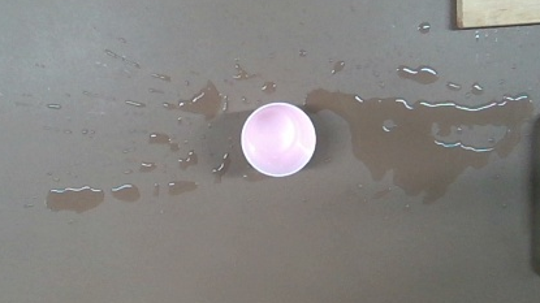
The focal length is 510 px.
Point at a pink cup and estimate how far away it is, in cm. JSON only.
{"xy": [277, 141], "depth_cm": 57.4}
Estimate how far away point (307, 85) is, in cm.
59.2
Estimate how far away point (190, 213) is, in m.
0.625
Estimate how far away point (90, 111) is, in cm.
60.4
